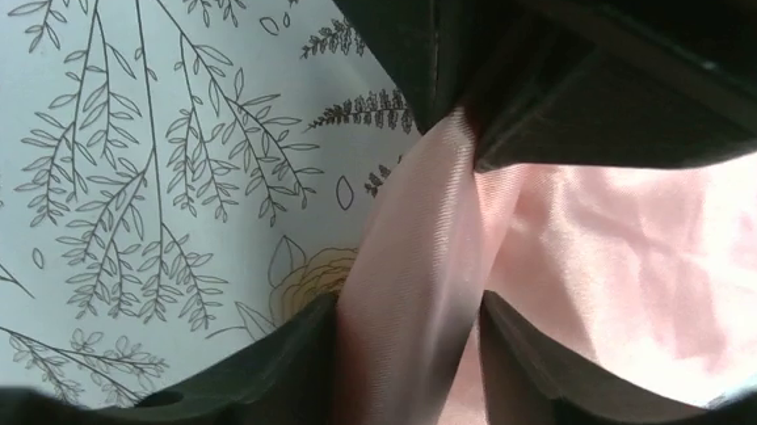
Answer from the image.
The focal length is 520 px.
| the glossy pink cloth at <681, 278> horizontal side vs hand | right |
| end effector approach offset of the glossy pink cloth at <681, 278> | 0.016m |
